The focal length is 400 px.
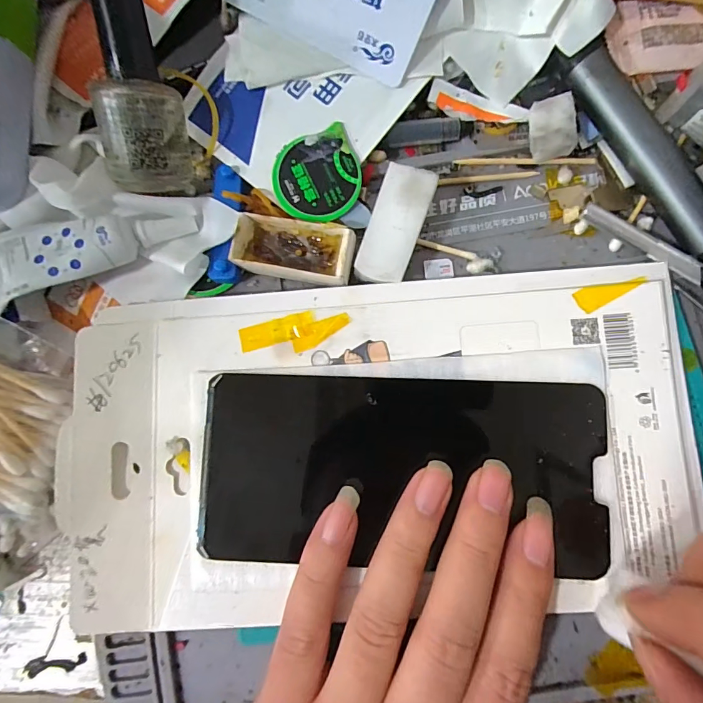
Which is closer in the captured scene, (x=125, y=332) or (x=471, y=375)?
(x=471, y=375)

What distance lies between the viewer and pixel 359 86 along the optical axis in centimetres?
17.3

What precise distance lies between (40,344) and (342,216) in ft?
0.448

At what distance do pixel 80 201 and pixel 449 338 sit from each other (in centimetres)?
15.7

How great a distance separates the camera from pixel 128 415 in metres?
0.171

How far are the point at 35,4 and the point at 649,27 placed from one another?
263mm

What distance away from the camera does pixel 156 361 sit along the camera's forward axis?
175 mm

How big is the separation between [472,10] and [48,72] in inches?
7.45

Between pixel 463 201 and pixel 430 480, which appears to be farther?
pixel 463 201

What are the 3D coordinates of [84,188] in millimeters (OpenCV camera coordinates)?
(-104, -65, 166)

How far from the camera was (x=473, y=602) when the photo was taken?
0.131 metres

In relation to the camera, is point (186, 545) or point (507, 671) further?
point (186, 545)

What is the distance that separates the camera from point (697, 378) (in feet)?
0.494

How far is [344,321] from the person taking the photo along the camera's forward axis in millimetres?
166

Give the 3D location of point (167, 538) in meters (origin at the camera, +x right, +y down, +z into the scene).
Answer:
(-0.071, 0.073, 0.166)

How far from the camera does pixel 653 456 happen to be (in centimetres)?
14.6

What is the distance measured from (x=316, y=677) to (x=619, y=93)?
24.3 cm

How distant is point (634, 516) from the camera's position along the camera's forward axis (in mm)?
146

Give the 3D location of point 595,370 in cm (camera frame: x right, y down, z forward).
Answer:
(9.4, 0.7, 14.9)

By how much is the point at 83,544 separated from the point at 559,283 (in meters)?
0.209

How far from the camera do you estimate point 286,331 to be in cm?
16.9
